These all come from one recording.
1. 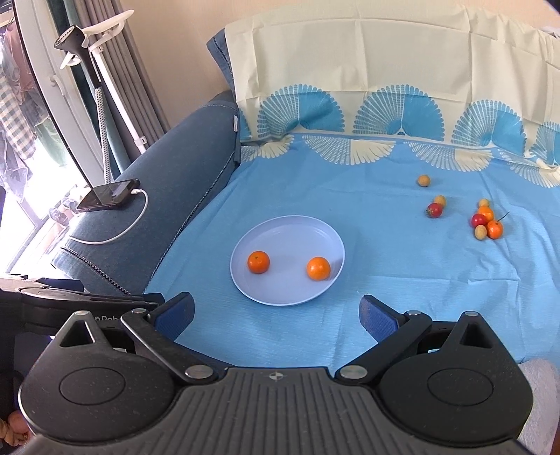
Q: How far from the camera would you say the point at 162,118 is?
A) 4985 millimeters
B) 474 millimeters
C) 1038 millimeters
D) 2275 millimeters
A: C)
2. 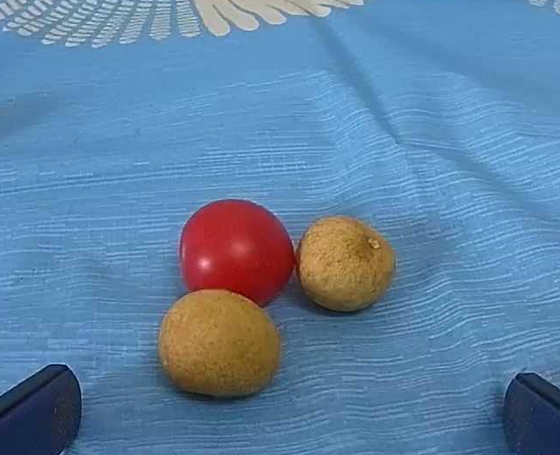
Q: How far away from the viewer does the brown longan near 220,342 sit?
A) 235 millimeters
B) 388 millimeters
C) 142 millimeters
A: C)
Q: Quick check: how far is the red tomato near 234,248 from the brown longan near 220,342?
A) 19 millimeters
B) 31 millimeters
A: B)
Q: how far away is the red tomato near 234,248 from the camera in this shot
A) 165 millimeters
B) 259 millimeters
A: A)
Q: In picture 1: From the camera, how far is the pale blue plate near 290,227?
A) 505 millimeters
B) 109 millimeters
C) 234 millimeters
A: A)
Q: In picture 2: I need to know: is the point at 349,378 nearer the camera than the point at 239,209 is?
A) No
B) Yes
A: B)
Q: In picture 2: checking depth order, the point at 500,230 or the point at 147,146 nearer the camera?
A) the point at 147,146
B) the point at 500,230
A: B)
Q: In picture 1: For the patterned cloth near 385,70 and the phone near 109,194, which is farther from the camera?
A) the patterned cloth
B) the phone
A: A)
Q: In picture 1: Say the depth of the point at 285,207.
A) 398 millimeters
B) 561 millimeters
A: B)
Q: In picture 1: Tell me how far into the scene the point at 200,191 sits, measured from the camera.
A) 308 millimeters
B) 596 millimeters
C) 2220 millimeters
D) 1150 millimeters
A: B)
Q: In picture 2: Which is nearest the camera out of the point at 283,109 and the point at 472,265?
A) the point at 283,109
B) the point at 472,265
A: B)
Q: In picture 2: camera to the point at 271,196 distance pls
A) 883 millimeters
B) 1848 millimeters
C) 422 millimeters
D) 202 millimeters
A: D)
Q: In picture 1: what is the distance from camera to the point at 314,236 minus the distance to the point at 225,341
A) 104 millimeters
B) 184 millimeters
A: A)
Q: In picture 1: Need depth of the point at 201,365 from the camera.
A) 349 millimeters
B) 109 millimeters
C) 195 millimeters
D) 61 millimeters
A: D)
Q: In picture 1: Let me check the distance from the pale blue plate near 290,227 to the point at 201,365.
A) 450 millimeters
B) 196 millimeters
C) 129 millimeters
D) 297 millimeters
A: A)
